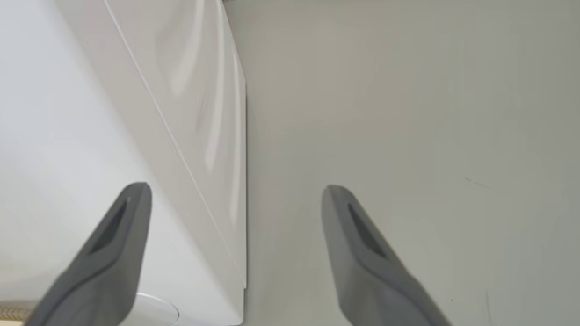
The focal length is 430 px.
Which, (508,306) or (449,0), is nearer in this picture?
(508,306)

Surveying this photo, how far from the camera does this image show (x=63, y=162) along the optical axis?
240mm

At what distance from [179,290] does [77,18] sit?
0.248 metres

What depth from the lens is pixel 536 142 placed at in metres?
0.526

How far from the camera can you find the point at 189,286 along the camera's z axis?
1.177ft

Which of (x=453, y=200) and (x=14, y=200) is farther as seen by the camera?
(x=453, y=200)

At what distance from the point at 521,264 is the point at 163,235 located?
0.332 m

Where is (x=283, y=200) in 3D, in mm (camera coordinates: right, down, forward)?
(-9, 47, 537)

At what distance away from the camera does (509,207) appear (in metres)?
0.477

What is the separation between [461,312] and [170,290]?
0.844ft

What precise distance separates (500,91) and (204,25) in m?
0.392

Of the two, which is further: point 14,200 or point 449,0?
point 449,0

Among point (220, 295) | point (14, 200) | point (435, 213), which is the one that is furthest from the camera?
point (435, 213)

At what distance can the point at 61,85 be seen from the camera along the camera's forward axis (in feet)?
0.653

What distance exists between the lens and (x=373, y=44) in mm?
720

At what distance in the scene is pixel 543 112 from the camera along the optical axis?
1.820 feet

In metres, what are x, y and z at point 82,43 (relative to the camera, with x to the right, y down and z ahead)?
(-0.100, -0.057, 0.191)

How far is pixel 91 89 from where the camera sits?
0.668 ft

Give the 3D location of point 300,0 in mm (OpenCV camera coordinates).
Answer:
(23, -332, 866)

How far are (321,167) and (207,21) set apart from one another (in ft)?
0.759

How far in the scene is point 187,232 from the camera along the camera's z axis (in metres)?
0.308

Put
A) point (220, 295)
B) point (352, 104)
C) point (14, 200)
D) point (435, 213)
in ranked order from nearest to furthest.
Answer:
point (14, 200) < point (220, 295) < point (435, 213) < point (352, 104)

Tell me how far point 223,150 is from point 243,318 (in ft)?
0.545
